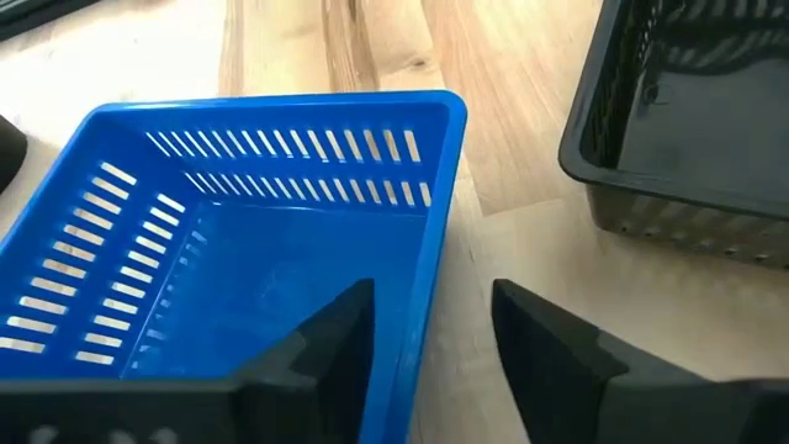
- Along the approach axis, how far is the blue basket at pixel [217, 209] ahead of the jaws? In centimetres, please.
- ~9 centimetres
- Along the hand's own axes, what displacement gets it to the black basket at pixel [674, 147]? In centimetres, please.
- 9 centimetres right, 3 centimetres up, 5 centimetres forward
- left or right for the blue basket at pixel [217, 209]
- left
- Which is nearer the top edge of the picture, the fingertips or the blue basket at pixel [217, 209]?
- the blue basket at pixel [217, 209]
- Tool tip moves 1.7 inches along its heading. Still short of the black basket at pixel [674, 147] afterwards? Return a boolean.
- true
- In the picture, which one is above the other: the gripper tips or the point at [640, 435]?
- the gripper tips
